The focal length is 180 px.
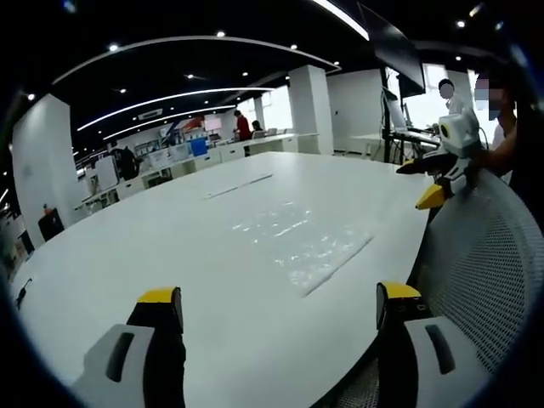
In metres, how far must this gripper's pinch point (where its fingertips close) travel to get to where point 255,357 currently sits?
0.109

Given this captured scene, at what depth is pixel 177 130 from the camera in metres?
4.865

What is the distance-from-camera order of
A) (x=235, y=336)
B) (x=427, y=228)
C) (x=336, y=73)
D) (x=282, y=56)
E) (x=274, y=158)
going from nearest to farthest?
1. (x=235, y=336)
2. (x=427, y=228)
3. (x=274, y=158)
4. (x=282, y=56)
5. (x=336, y=73)

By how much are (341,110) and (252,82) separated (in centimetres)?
303.9

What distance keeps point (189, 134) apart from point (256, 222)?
5645 millimetres

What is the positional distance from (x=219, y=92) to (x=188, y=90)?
1330mm

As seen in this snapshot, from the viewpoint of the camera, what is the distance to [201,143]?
2366 mm

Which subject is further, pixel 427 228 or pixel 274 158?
pixel 274 158

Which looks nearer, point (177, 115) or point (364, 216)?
point (364, 216)

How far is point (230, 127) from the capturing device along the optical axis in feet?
18.616

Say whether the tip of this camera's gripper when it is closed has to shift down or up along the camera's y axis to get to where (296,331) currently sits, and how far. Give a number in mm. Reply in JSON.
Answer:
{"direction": "down", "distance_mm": 88}

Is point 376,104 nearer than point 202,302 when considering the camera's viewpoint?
No

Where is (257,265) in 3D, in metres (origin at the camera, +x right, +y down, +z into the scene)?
(-0.030, 0.096, 0.272)

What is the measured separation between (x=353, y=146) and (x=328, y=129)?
0.893 meters

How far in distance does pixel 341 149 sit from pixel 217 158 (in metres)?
3.848

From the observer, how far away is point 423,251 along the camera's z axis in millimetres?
235

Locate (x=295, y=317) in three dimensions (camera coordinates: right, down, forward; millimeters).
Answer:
(22, 131, 178)

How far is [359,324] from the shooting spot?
5.96 inches

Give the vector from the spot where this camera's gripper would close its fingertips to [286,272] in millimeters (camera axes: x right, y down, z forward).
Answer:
(18, 49, 126)

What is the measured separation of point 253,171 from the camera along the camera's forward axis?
2.844ft

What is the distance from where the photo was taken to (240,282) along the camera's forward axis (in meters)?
0.241

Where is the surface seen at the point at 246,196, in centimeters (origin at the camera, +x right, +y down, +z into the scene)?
(-9.5, -2.4, 56.1)

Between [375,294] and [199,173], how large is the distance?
1129mm

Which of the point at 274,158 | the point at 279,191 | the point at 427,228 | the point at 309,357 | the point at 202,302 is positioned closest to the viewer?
the point at 309,357

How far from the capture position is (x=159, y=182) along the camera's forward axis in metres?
3.628

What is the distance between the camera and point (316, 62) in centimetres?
376.5

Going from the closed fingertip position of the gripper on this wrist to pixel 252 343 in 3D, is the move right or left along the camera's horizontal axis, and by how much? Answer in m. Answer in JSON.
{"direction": "left", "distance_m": 0.023}
